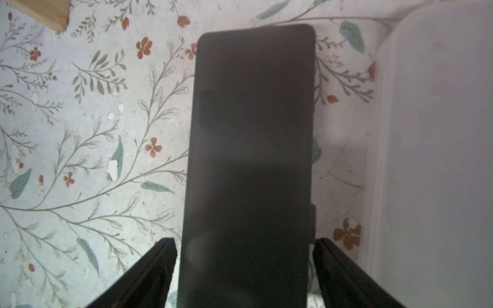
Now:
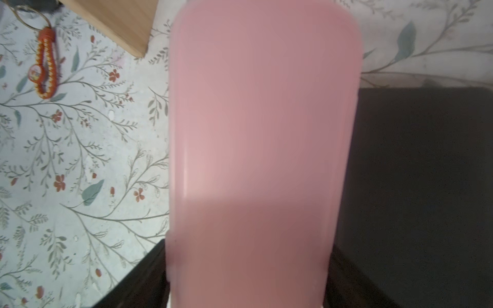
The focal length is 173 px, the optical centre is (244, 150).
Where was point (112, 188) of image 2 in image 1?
[40, 176]
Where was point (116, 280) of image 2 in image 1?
[50, 273]
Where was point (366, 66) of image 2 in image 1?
[286, 14]
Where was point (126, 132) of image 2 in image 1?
[52, 113]
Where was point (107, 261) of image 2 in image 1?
[40, 254]
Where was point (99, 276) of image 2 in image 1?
[33, 271]
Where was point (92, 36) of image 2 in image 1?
[10, 13]
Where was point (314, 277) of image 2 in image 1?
moved
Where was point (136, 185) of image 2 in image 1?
[66, 169]
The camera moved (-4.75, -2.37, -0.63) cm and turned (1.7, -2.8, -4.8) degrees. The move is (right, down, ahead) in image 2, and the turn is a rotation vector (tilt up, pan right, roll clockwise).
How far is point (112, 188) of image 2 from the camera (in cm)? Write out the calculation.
Same point in image 1: (40, 176)
Lens distortion: small
With the camera's turn undone = (40, 176) rotated by (-1.7, 2.8, 4.8) degrees = (57, 164)
Disparity in x = 57 - 112 = -55 px
Pixels from centre = 57 - 244 = -187 px
Depth = (focal length * move right - pixels from centre * move ahead) / disparity = (173 * (-4.75) - (-187) * (-0.63)) / (-55) = (-821.75 - 117.81) / (-55) = -939.56 / (-55) = 17.1 cm
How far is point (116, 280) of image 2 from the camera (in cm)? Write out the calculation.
Same point in image 1: (50, 273)
Lens distortion: small, but non-square pixels can throw off triangulation
Depth by eye ~ 15.8 cm
